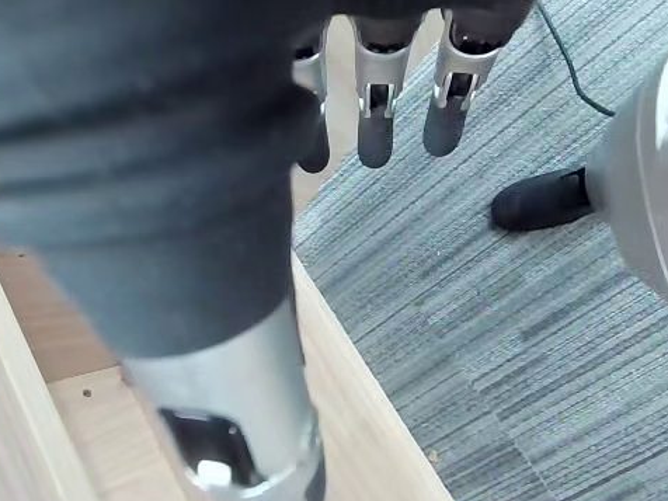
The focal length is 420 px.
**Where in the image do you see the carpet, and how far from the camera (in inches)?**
(522, 329), 22.3 inches

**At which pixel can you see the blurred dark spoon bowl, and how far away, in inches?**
I can't see the blurred dark spoon bowl here.

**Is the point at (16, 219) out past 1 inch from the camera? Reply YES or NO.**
YES

